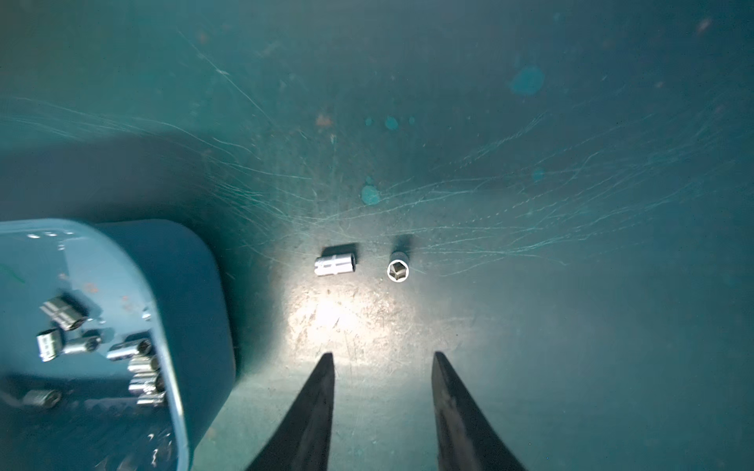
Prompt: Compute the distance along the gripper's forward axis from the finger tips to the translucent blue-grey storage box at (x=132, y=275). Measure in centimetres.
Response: Around 4 cm forward.

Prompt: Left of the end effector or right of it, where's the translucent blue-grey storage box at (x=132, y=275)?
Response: Should be left.

